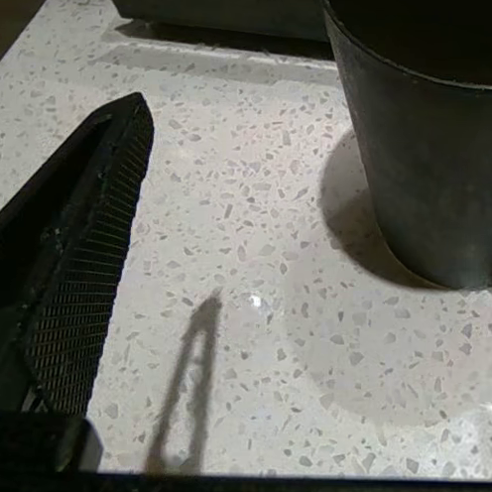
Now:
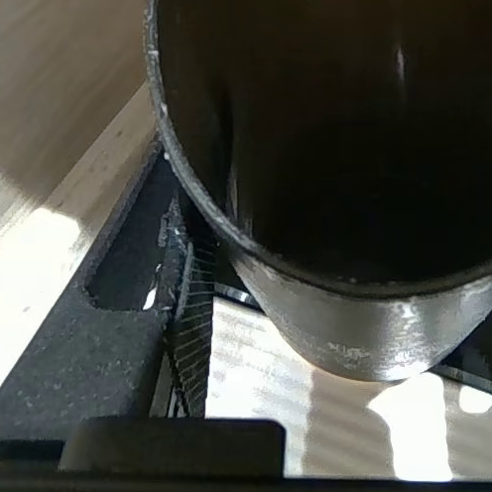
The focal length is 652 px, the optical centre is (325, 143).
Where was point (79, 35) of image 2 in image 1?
out of view
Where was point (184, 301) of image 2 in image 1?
on the gripper
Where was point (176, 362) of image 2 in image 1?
on the gripper
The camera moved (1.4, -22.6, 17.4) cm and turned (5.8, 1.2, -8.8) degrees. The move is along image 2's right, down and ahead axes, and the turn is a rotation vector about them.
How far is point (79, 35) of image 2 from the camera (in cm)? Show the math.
Match in image 1: out of view, so can't triangulate
Estimated depth ≈ 21.0 cm
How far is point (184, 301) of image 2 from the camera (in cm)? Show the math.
Match in image 1: it moves with the camera, so can't triangulate
Estimated depth ≈ 7.4 cm
